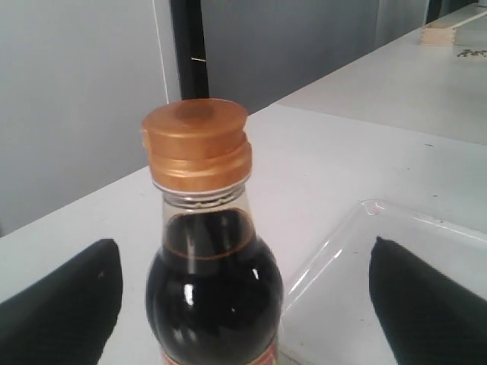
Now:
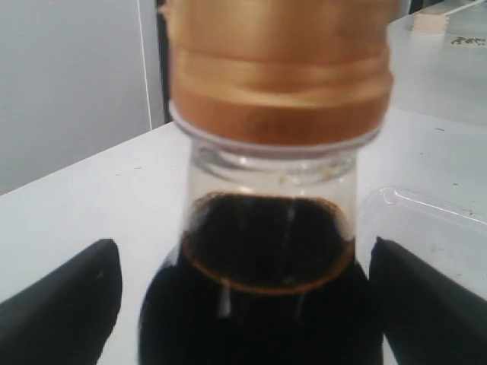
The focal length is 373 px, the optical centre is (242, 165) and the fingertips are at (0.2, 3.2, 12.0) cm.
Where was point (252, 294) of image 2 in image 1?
[204, 259]
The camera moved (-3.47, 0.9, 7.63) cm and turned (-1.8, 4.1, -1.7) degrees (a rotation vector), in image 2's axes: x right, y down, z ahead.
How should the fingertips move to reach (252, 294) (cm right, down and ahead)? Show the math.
In image 1: (204, 259)
Lens distortion: small
With the camera's turn undone = (204, 259) rotated by (1.8, -4.1, 1.7) degrees = (175, 246)
Parallax in x = 175 − 252 = -77 px
Pixels from centre = 175 − 242 = -67 px
Depth = (focal length × move right − pixels from centre × move ahead) / parallax = (373 × (-3.47) − (-67) × 7.63) / (-77) = (-1294.31 − (-511.21)) / (-77) = -783.1 / (-77) = 10.2 cm
Right of the camera = (x − centre x) × depth / focal length = (252 − 242) × 10.2 / 373 = 0.3 cm
Down from the camera = (y − centre y) × depth / focal length = (294 − 165) × 10.2 / 373 = 3.5 cm
From the fingertips = (right, down, depth) − fingertips = (0.3, 3.5, 10.2) − (0.2, 3.2, 12.0) = (0.1, 0.3, -1.8) cm
Is that point where the fingertips would close? yes
